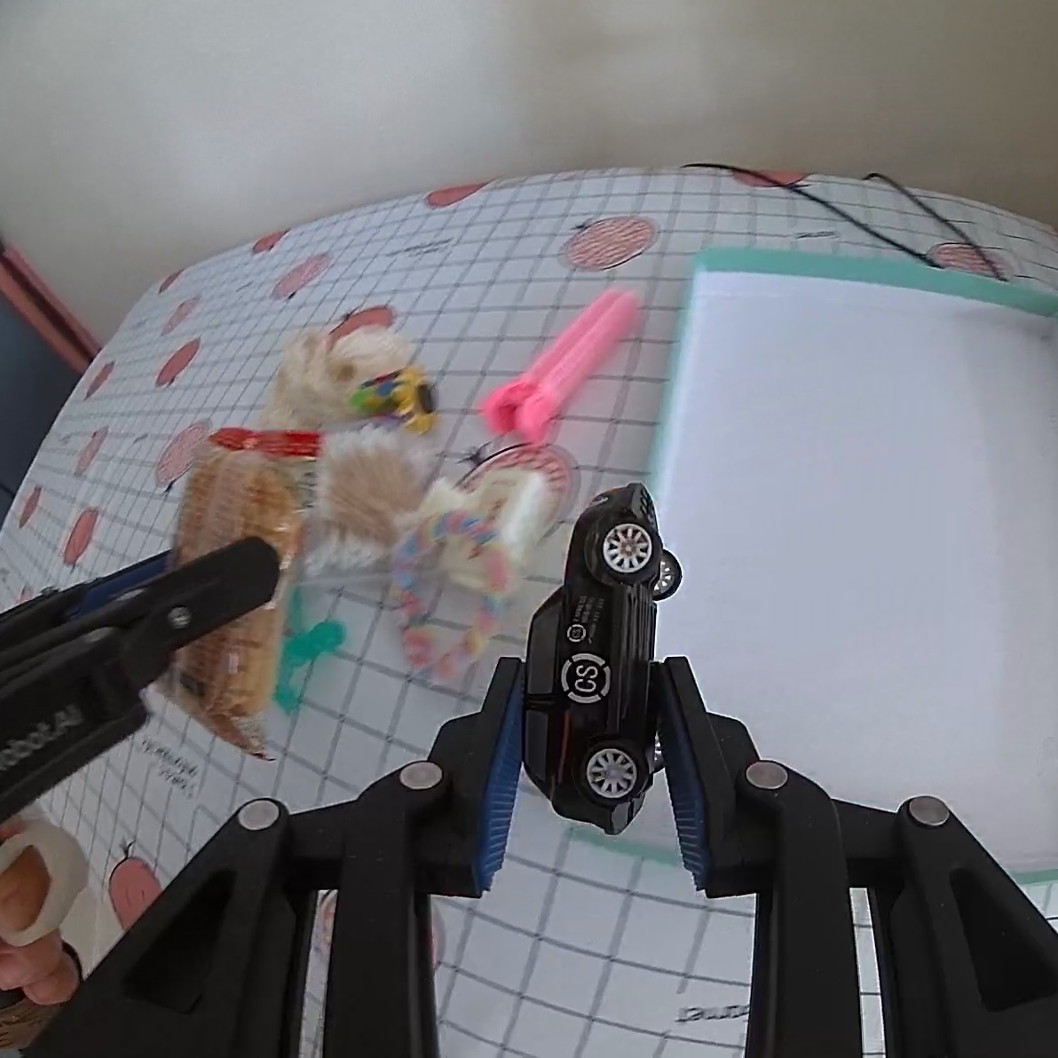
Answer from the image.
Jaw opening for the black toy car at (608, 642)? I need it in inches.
I'd estimate 1.0 in.
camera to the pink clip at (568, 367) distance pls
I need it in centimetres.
Looks like 26.8 cm.
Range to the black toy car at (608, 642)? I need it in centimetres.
Somewhere near 10.4 cm.
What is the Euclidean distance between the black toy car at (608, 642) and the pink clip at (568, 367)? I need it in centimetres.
19.5 cm or so.
